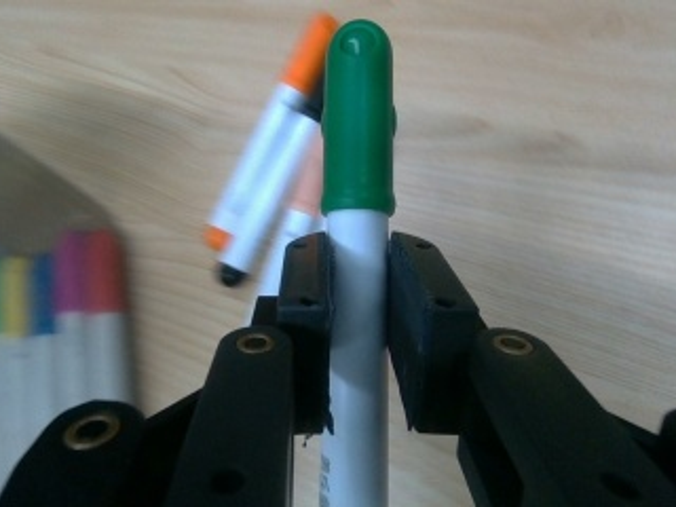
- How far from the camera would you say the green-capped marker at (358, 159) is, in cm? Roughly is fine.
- Approximately 9 centimetres.
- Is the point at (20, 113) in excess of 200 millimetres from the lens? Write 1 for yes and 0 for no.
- 1
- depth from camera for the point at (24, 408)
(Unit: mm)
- Close to 211 millimetres.
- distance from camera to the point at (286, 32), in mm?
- The point at (286, 32) sits about 261 millimetres away.
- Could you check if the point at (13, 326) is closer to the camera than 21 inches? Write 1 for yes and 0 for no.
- 1
